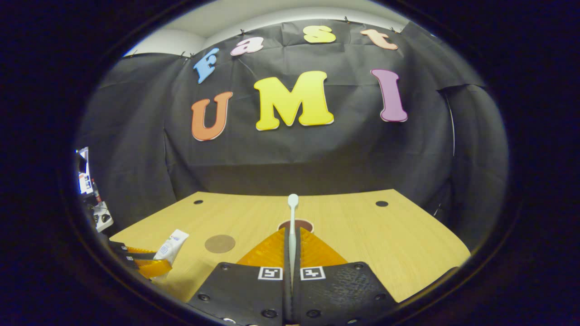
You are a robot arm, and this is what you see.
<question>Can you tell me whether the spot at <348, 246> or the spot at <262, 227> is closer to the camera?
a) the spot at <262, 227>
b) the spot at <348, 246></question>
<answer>b)</answer>
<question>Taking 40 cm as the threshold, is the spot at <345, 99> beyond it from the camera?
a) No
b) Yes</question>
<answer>b)</answer>
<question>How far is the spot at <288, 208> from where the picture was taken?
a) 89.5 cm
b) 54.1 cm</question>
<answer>b)</answer>
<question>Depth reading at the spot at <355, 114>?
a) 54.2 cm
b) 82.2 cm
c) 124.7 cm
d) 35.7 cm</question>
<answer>a)</answer>
